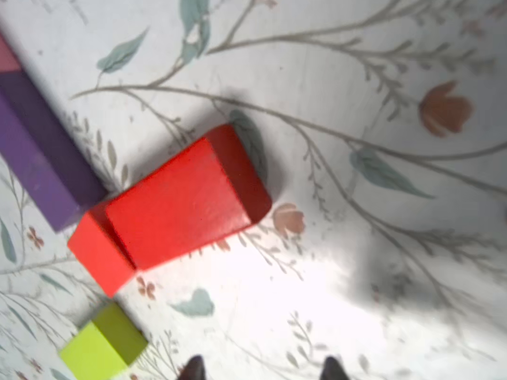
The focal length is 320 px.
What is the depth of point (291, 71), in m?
0.089
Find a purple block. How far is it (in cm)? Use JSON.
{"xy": [35, 149], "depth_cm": 12.8}
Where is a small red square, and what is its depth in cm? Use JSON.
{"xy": [100, 253], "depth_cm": 13.3}
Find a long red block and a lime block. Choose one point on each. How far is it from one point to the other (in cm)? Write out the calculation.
Long red block: pixel (184, 193), depth ≈ 10.1 cm
Lime block: pixel (100, 347), depth ≈ 16.4 cm
Difference across the image ≈ 9.4 cm
Depth difference = 16.4 - 10.1 = 6.3 cm
Total distance = √(difference across the image² + depth difference²) = √(9.4² + 6.3²) = 11.3 cm
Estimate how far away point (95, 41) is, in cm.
11.4
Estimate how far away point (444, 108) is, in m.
0.076
